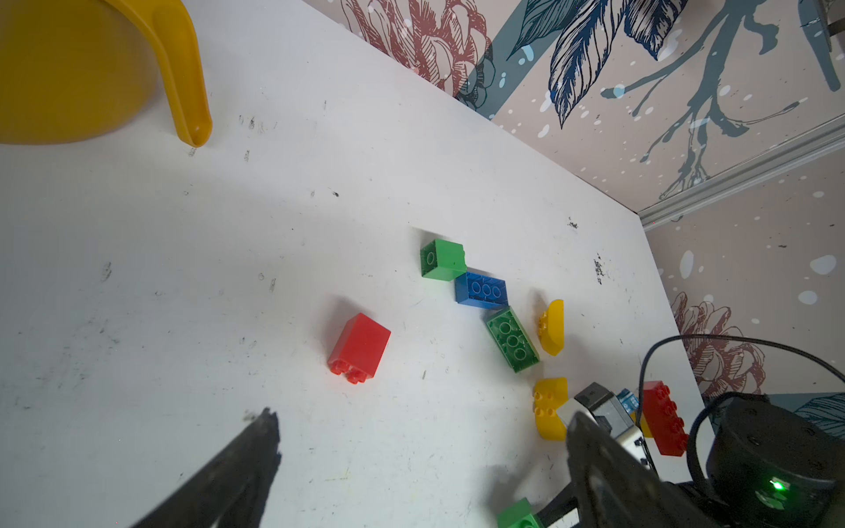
- In this image, is the long red brick seen at (665, 418) less than 30 in from the tips of the fingers?
- Yes.
- Tell me which is closer to the gripper: the small green brick seen at (442, 260) or the blue brick seen at (481, 289).
- The small green brick.
- How far does the long green brick seen at (512, 340) sit to either side of the jaws? A rough figure will do.
- Right by 4 in.
- Would the hand remain short of the long green brick seen at (512, 340) following a 5.2 in forward move along its axis?
- Yes.
- Could you estimate how far the yellow half-round brick seen at (550, 327) is from the camera? A rough figure will do.
- 15 in.
- Relative to the hand, does the yellow half-round brick seen at (550, 327) fall on the left or right?
- Right.
